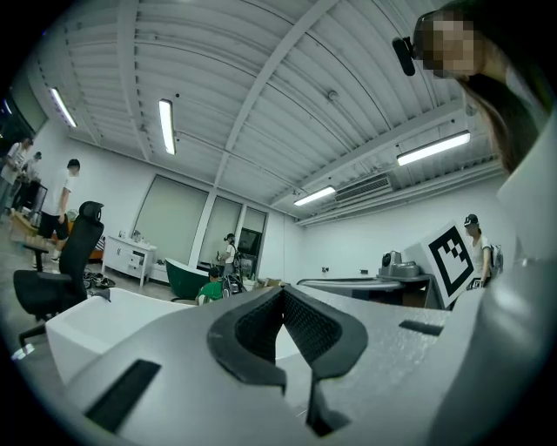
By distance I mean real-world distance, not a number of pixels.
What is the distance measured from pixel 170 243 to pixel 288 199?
3.371 m

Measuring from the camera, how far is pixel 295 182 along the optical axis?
305.1cm

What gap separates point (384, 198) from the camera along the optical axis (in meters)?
2.333

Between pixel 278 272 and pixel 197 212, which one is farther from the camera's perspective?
pixel 278 272

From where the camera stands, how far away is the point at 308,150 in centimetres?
208.8

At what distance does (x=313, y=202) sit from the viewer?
374.5 cm

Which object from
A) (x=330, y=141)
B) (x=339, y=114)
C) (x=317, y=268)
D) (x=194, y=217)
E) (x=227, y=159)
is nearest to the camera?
(x=339, y=114)

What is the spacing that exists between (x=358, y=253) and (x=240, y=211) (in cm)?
343.6

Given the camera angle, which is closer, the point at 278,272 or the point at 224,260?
the point at 224,260

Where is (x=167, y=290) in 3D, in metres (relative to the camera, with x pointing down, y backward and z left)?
(1.473, -2.124, 2.414)

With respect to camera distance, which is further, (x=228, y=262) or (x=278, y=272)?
(x=278, y=272)

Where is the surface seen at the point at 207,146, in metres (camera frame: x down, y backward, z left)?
(-1.506, -2.216, 1.438)

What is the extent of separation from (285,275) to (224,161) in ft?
11.976

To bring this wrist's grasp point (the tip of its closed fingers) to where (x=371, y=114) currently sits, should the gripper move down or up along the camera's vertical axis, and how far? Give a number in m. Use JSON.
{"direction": "up", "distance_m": 1.476}

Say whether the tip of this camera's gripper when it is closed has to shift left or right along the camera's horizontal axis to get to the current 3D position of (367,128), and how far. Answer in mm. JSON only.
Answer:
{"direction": "right", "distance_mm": 1253}

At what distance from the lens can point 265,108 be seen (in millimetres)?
1465

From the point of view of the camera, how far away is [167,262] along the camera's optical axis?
6.680ft

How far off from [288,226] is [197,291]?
3297mm

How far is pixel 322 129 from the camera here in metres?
1.650

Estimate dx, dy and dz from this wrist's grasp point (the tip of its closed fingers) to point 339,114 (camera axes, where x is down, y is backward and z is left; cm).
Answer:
(-149.1, -125.9, -79.3)

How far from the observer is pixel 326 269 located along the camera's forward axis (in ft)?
11.688

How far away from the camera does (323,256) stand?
3.797 meters

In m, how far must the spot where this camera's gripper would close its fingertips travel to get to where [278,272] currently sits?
4.156

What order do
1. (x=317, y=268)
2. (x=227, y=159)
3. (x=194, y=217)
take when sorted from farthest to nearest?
(x=317, y=268)
(x=194, y=217)
(x=227, y=159)

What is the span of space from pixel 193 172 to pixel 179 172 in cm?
36.4

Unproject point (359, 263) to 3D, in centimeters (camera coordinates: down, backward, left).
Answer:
(101.4, -285.6, -194.2)

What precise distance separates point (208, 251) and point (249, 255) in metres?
1.139
